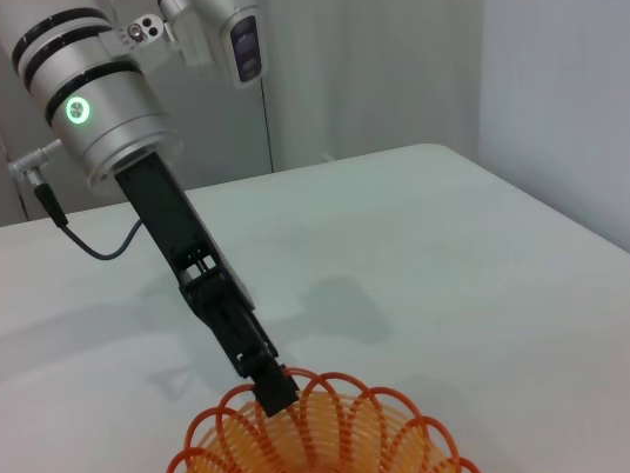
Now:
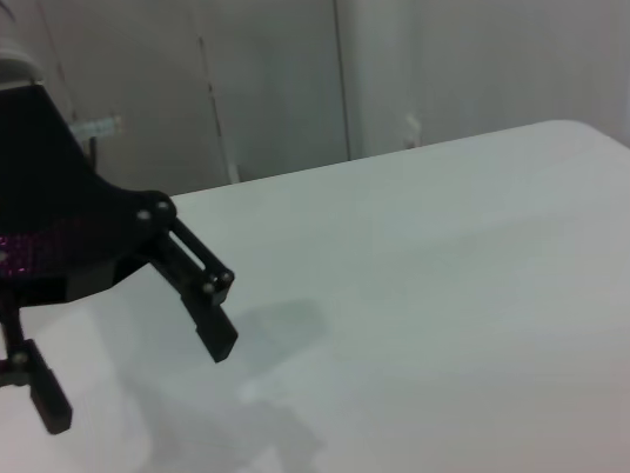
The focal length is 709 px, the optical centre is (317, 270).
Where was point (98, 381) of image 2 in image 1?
[27, 348]
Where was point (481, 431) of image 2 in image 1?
[333, 365]
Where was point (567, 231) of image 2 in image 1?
[419, 226]
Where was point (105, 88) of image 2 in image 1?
[36, 132]
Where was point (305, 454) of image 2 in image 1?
[195, 389]
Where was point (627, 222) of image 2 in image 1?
[466, 219]
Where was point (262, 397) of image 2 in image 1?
[164, 352]
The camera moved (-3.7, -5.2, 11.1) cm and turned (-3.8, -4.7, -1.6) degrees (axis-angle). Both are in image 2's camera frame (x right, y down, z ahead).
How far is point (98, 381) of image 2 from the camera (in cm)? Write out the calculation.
Same point in image 1: (27, 348)
Lens distortion: small
Without the rotation = (27, 348) rotated by (3.8, 4.7, 1.6) degrees = (93, 292)
Disparity in y = 292 − 381 = -89 px
Pixels from centre = 292 − 270 = 22 px
Depth = (focal length × move down − pixels from centre × move ahead) ÷ disparity = (709 × (-5.2) − 22 × 11.1) ÷ (-89) = (-3686.8 − 244.2) ÷ (-89) = -3931 ÷ (-89) = 44.2 cm
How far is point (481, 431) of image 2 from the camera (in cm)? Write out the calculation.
Same point in image 1: (333, 365)
Lens distortion: small
Without the rotation = (333, 365) rotated by (3.8, 4.7, 1.6) degrees = (389, 319)
Disparity in y = 319 − 431 = -112 px
Pixels from centre = 319 − 270 = 49 px
Depth = (focal length × move down − pixels from centre × move ahead) ÷ disparity = (709 × (-5.2) − 49 × 11.1) ÷ (-112) = (-3686.8 − 543.9) ÷ (-112) = -4230.7 ÷ (-112) = 37.8 cm
